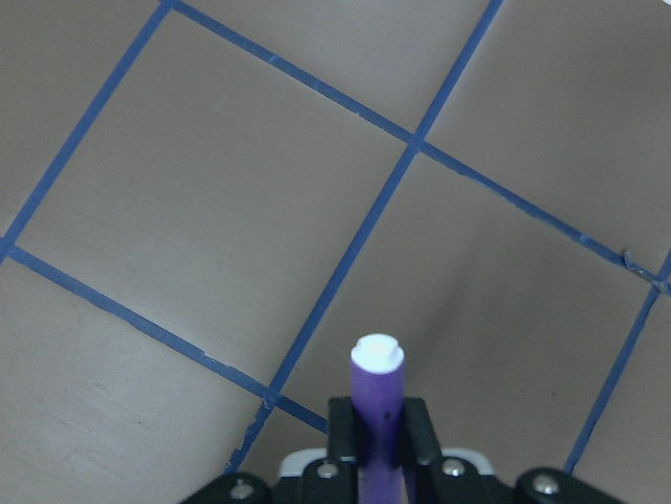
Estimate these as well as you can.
Query: Need depth of point x=497, y=37 from the camera.
[A] 36 in [B] 77 in [C] 17 in
Result: [C] 17 in
Query: What depth does the camera see point x=176, y=285 at?
[A] 8 in [B] 4 in [C] 2 in [D] 15 in
Result: [D] 15 in
Query: Judging from the image, how far is point x=278, y=474 from point x=203, y=399?
[A] 3 in [B] 2 in
Result: [A] 3 in
Query: Find the distance between point x=159, y=318 and point x=486, y=332.
[A] 10 in [B] 16 in
Result: [A] 10 in
Query: what is distance of point x=486, y=332 to the camera
[A] 4 in [B] 2 in [C] 7 in [D] 16 in
Result: [D] 16 in
Query: From the camera, how far is point x=203, y=399?
[A] 21 in [B] 15 in
Result: [B] 15 in
